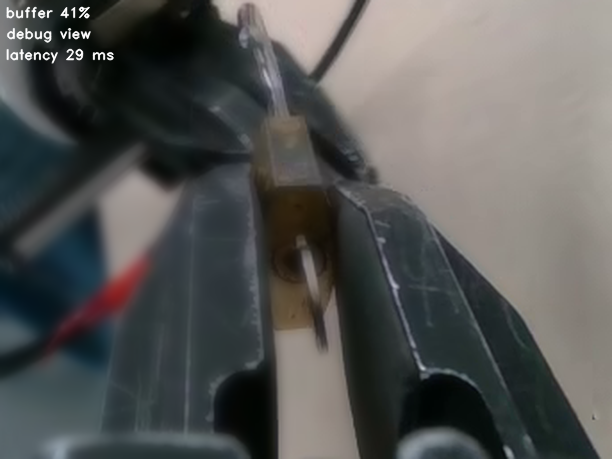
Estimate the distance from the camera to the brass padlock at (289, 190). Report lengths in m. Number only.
0.095
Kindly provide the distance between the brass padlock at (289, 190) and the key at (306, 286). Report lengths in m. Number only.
0.015
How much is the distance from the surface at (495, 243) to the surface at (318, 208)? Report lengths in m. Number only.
0.150
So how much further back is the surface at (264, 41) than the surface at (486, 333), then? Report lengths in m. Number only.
0.085
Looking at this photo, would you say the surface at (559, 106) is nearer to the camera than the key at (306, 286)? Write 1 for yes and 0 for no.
0
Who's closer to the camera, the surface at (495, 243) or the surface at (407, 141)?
surface at (495, 243)
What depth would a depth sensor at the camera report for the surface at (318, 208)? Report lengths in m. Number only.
0.097
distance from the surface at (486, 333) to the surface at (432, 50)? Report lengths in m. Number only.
0.249
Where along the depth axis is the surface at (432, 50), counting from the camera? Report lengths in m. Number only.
0.302
